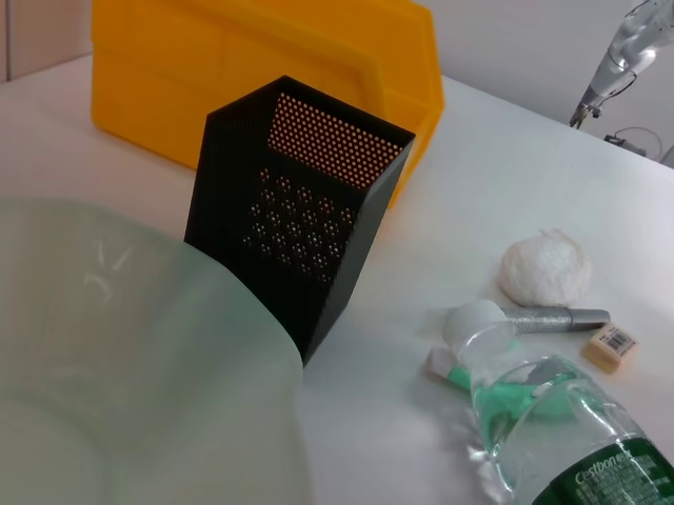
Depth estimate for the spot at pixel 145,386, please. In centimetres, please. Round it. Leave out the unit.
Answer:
26
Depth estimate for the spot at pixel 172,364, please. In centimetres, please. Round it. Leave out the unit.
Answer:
26
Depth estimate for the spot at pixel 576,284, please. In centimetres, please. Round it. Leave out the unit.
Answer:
39
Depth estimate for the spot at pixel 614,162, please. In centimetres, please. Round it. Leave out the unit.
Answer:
65
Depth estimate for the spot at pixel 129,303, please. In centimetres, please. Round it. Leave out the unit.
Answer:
27
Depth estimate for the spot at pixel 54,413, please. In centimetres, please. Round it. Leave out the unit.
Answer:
26
